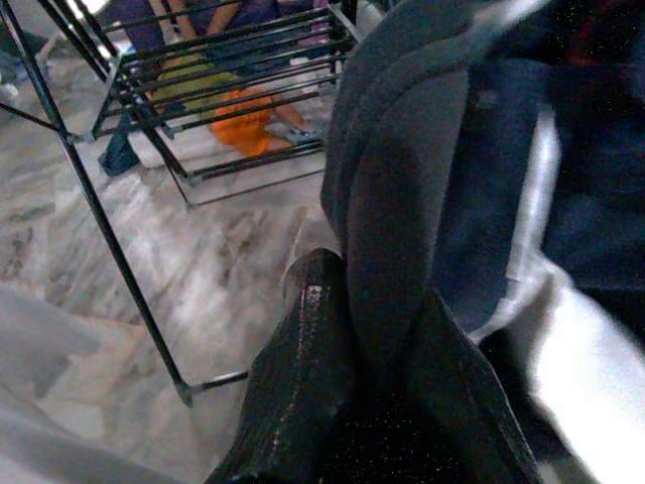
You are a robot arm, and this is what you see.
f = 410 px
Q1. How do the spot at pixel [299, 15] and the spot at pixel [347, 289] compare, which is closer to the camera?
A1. The nearer one is the spot at pixel [347, 289].

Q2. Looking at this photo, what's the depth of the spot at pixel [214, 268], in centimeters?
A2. Depth: 110.5 cm.

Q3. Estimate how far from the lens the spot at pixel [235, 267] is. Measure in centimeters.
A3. Estimated at 109.8 cm.

